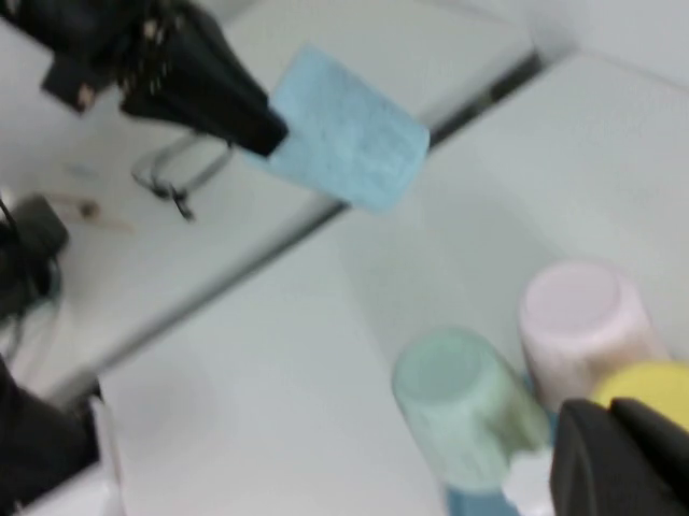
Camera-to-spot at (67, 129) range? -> I'd say 1114 mm.
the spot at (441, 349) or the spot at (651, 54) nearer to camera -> Looks like the spot at (441, 349).
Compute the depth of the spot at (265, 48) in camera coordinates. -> The camera is 1090 mm from the spot at (265, 48).
